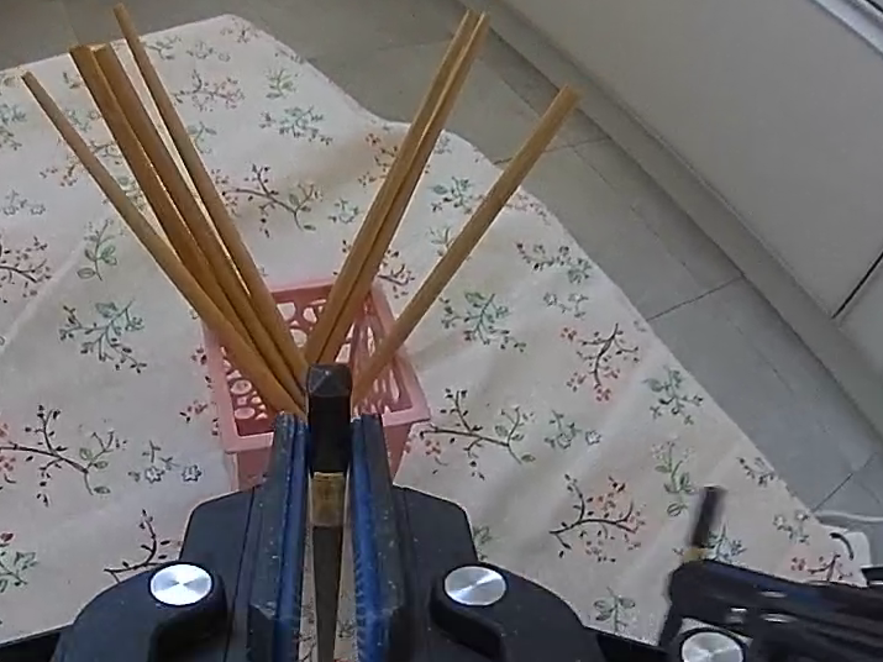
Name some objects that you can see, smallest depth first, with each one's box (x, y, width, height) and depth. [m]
- wooden chopstick: [91, 46, 214, 364]; 0.292 m
- pink plastic basket: [204, 279, 227, 211]; 0.293 m
- wooden chopstick: [325, 14, 163, 342]; 0.296 m

